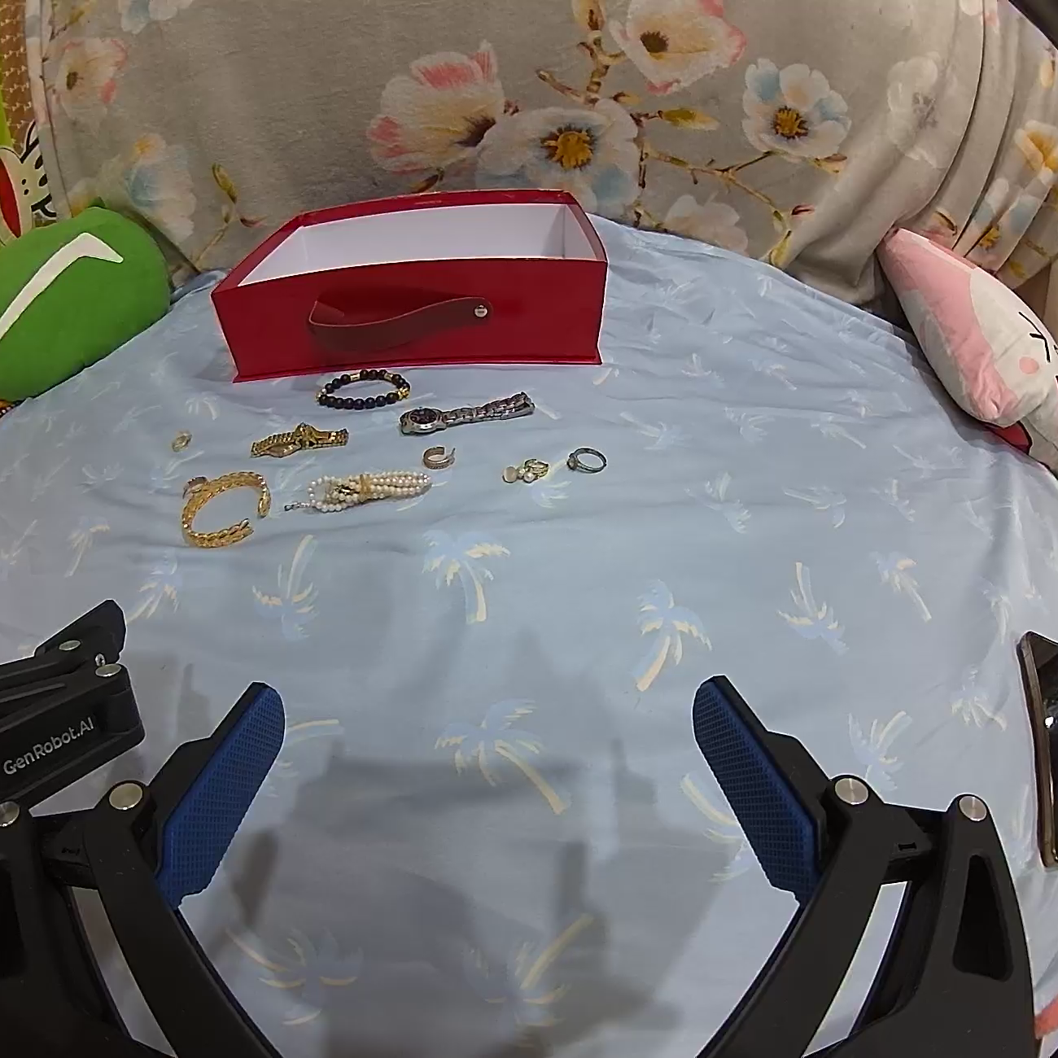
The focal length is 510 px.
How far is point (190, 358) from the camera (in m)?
0.431
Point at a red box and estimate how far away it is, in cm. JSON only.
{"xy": [449, 277], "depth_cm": 33.7}
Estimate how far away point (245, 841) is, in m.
0.151
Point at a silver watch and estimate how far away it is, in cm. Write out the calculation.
Location: (422, 420)
Edges: (400, 424), (532, 403)
Size in the image = √((532 − 400)² + (424 − 403)²) = 134 px
Actual size ≈ 9.2 cm
Distance = focal length × actual size / size in the image = 510 × 9.2 / 134 = 35.0 cm
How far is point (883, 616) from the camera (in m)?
0.216
